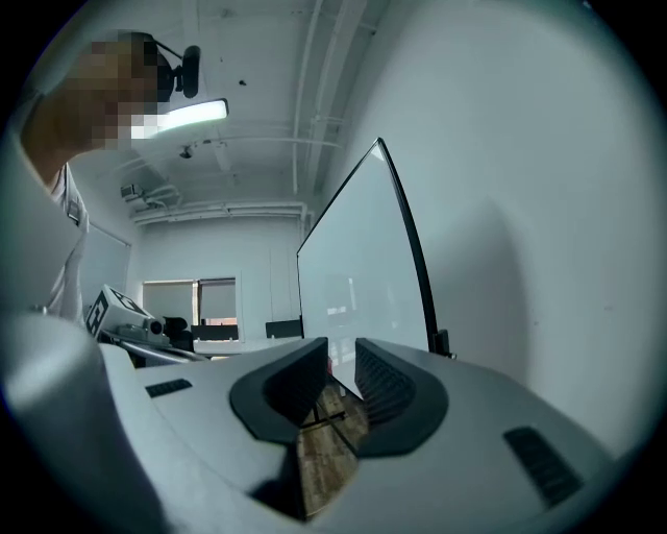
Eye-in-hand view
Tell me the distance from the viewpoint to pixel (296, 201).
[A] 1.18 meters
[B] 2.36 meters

[B] 2.36 meters

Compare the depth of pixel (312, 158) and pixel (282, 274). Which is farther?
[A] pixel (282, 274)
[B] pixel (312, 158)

[A] pixel (282, 274)

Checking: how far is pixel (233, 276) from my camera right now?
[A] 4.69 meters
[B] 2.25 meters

[B] 2.25 meters

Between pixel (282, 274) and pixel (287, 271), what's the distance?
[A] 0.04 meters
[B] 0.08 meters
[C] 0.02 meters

[B] 0.08 meters

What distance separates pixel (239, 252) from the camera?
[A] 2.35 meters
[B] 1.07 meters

[A] 2.35 meters

